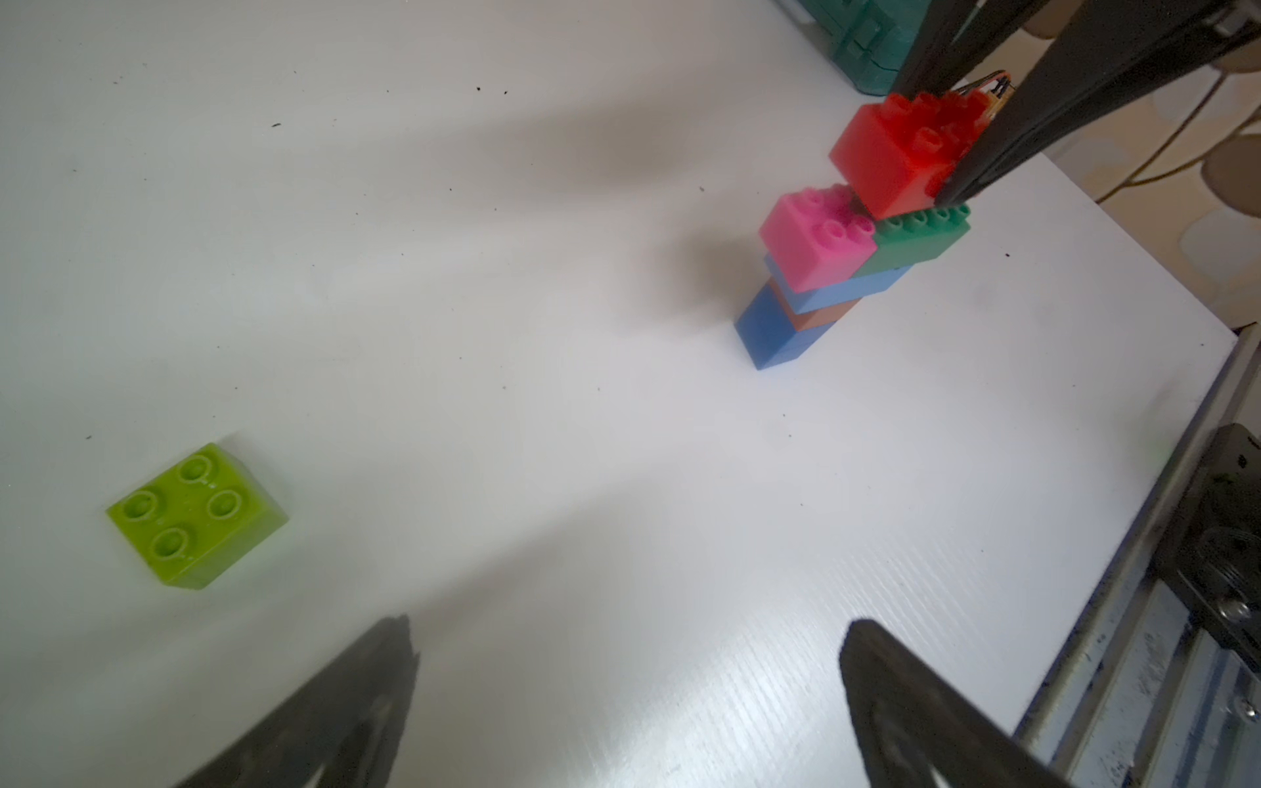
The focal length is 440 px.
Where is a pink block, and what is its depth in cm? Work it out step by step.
Pixel: (816, 236)
Edge pixels: (794, 193), (846, 279)
Size in pixels = √((846 - 794)² + (279 - 193)²) = 100 px
True size ≈ 3.9 cm
Distance = focal length × true size / size in pixels = 440 × 3.9 / 100 = 17.2 cm
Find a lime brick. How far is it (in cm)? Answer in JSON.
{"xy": [203, 513], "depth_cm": 14.5}
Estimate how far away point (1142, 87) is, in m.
0.127
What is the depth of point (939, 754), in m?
0.066
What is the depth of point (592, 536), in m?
0.189
